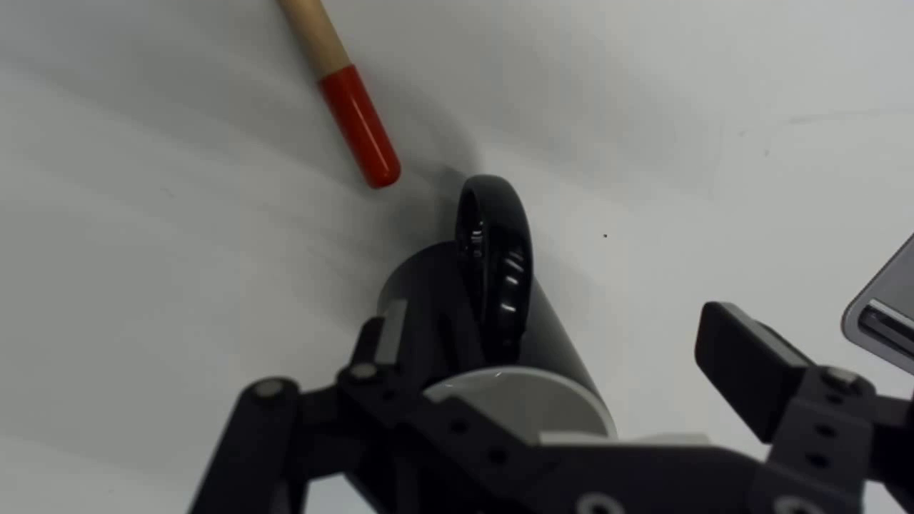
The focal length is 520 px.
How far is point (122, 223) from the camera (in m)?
0.245
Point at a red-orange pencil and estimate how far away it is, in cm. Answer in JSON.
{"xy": [340, 84], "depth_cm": 21.0}
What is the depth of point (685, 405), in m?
0.328
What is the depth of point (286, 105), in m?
0.230
